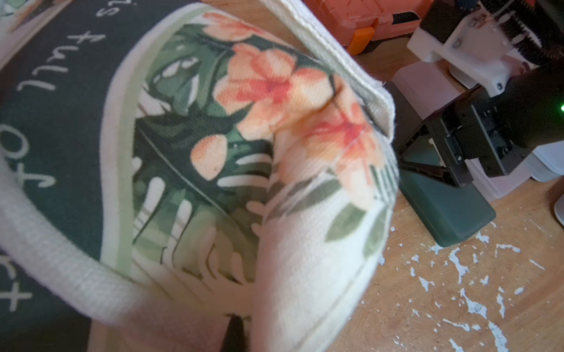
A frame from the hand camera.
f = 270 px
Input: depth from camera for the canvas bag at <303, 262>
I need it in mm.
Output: about 72 mm
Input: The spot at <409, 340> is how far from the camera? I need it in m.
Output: about 0.265 m
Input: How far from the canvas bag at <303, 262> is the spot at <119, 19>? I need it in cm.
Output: about 11.7 cm
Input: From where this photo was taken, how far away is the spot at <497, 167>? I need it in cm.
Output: about 24.4 cm
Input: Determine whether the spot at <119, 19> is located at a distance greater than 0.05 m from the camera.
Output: yes
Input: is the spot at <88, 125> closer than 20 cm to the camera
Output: yes
